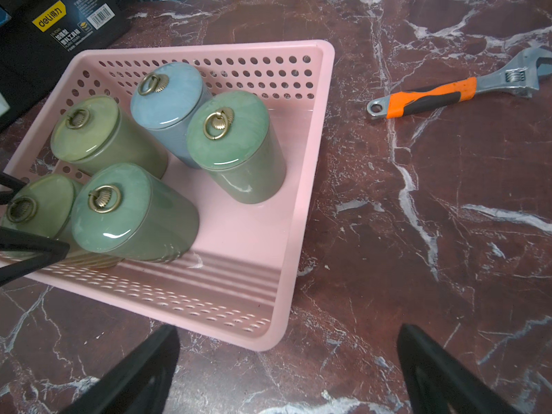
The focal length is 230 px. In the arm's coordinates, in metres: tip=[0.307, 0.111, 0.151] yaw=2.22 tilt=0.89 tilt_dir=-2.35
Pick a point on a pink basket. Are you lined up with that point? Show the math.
Pink basket: at (299, 208)
Going straight down, the gripper lands at: (313, 323)
Offset right in the image ≈ 0.000 m
Offset up in the image ≈ 0.076 m
Image right, in the arm's axes = (cos(yaw), sin(yaw)) = (cos(2.22), sin(2.22)) = (-0.605, 0.797)
Image up, in the arm's axes = (-sin(yaw), cos(yaw)) = (-0.797, -0.605)
Move = offset right · image right + offset up · image up = 0.000 · (-0.605, 0.797) + 0.076 · (-0.797, -0.605) = (-0.061, -0.046) m
Target = tip + move = (0.307, 0.111) + (-0.061, -0.046) = (0.246, 0.065) m
Distance to move = √((-0.061)² + (-0.046)²) = 0.076 m
Lined up (within 0.02 m)? 0.076 ≥ 0.02, so no
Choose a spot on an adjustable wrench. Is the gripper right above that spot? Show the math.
Adjustable wrench: at (427, 99)
Going straight down, the gripper lands at: (313, 323)
Offset right in the image ≈ 0.140 m
Offset up in the image ≈ 0.215 m
Image right, in the arm's axes = (cos(yaw), sin(yaw)) = (cos(2.22), sin(2.22)) = (-0.605, 0.797)
Image up, in the arm's axes = (-sin(yaw), cos(yaw)) = (-0.797, -0.605)
Move = offset right · image right + offset up · image up = 0.140 · (-0.605, 0.797) + 0.215 · (-0.797, -0.605) = (-0.256, -0.018) m
Target = tip + move = (0.307, 0.111) + (-0.256, -0.018) = (0.051, 0.093) m
Distance to move = √((-0.256)² + (-0.018)²) = 0.257 m
Lined up (within 0.02 m)? 0.257 ≥ 0.02, so no
